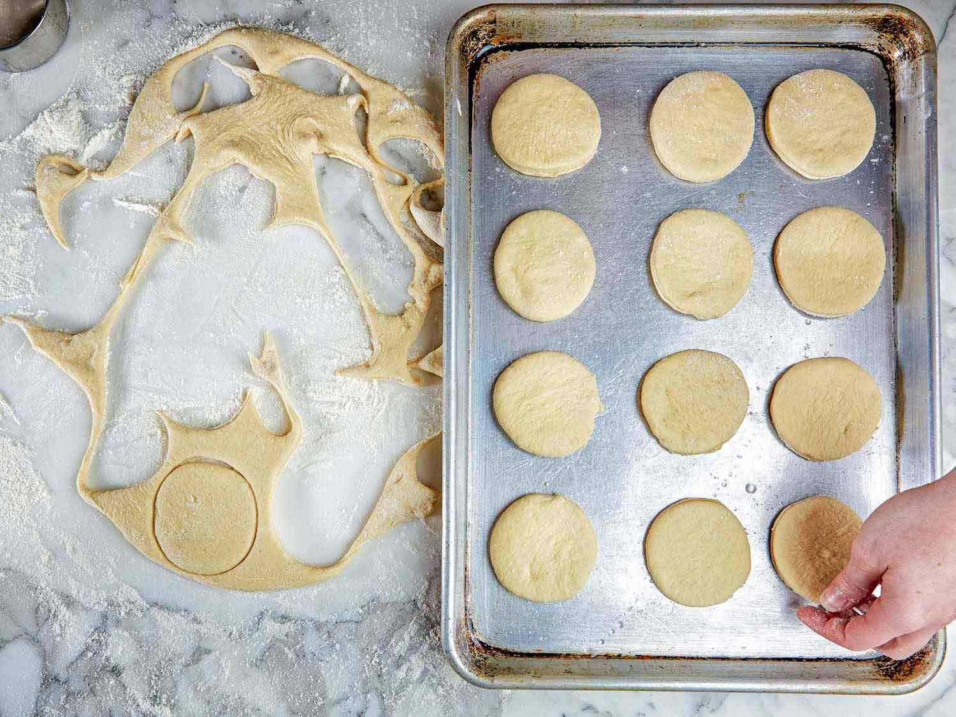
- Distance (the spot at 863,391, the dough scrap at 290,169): 16.6 inches
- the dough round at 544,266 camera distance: 26.4 inches
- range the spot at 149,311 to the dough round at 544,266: 11.2 inches
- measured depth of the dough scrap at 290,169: 27.8 inches
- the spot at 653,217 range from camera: 27.0 inches
